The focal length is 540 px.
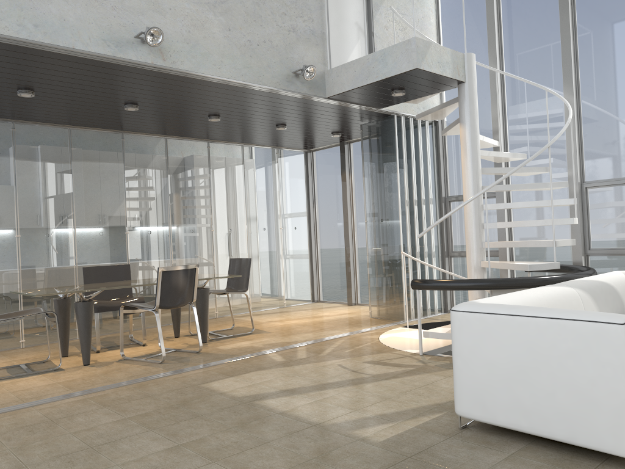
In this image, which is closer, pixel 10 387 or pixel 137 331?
pixel 10 387

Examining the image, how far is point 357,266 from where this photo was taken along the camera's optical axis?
8906 mm

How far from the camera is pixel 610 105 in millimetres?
6005

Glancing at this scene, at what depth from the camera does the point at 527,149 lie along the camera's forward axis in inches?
265

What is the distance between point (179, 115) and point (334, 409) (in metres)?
4.33

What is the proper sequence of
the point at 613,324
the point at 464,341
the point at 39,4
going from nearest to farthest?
the point at 613,324
the point at 464,341
the point at 39,4

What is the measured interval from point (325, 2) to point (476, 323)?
4.49m

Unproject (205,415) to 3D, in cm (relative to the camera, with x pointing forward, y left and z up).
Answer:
(354, 70, -118)

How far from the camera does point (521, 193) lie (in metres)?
6.80

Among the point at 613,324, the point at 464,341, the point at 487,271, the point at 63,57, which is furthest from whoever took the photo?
the point at 487,271

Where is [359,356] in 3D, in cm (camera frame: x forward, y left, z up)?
(508, -44, -114)

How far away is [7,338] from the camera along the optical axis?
6279mm

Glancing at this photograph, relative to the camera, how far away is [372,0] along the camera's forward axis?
21.9 ft

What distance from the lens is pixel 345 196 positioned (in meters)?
8.90

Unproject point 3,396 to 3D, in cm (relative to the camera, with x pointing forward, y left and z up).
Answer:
(425, 242, -127)

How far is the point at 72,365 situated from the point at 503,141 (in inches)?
221

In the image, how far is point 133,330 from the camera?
7295 millimetres

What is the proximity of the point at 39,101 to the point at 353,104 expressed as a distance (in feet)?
11.2

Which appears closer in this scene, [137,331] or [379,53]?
[379,53]

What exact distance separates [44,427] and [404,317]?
4537mm

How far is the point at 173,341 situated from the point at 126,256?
1563mm

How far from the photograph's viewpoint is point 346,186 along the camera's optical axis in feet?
29.2

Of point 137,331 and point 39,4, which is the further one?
point 137,331
